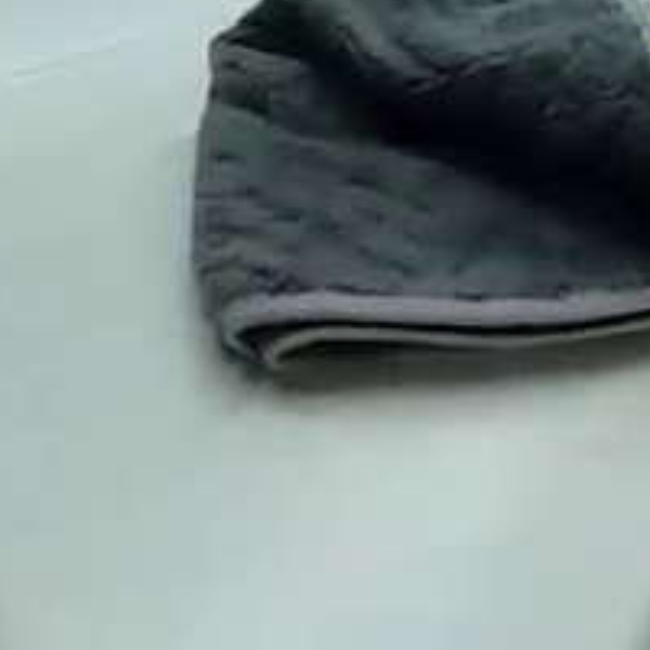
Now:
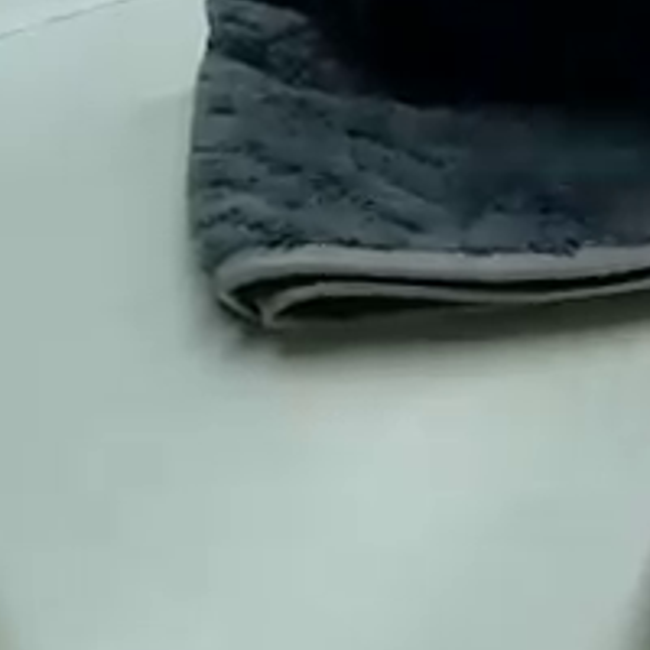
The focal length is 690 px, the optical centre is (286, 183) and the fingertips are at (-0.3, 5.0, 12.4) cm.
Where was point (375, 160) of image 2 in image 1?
[372, 207]
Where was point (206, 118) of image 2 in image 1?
[209, 165]
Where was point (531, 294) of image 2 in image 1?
[524, 337]
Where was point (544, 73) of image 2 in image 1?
[537, 122]
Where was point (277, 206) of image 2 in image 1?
[279, 252]
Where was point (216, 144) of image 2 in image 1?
[220, 191]
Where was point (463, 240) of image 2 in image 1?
[457, 286]
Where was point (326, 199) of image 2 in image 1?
[325, 245]
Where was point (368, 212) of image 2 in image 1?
[365, 258]
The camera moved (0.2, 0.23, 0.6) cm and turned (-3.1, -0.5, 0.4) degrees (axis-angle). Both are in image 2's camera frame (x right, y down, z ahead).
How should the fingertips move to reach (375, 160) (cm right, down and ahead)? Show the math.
Match in image 1: (372, 207)
Lens distortion: small
With the camera's turn undone = (372, 207) rotated by (3.1, 0.5, -0.4) degrees = (378, 169)
Disparity in y = 169 - 160 = 9 px, too small to triangulate
Depth ~ 19.6 cm
Right of the camera = (x - centre x) * depth / focal length = (375 - 286) * 19.6 / 690 = 2.5 cm
Down from the camera = (y - centre y) * depth / focal length = (160 - 183) * 19.6 / 690 = -0.7 cm
From the fingertips = (right, down, depth) - fingertips = (2.5, -0.7, 19.6) - (-0.3, 5.0, 12.4) = (2.8, -5.7, 7.2) cm
Between the fingers? no
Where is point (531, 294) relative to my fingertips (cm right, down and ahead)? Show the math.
Match in image 1: (524, 337)
Lens distortion: too large to triangulate
Depth ~ 16.4 cm
Right of the camera ~ 6.2 cm
Down from the camera ~ 2.8 cm
From the fingertips = (right, down, depth) - fingertips = (6.2, 2.8, 16.4) - (-0.3, 5.0, 12.4) = (6.5, -2.2, 4.0) cm
Between the fingers? no
